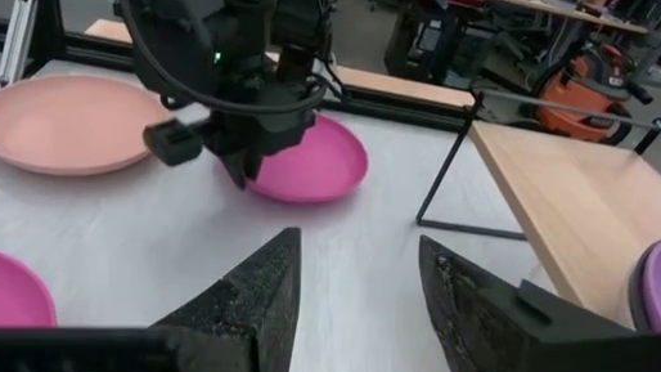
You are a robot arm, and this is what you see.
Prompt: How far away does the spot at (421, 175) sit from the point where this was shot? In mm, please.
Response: 583

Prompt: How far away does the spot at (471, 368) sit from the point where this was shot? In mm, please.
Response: 79

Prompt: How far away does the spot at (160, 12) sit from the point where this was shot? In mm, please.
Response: 257

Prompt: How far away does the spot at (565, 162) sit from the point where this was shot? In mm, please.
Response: 394

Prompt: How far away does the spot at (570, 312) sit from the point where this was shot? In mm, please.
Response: 65

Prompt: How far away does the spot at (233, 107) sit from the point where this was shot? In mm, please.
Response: 291

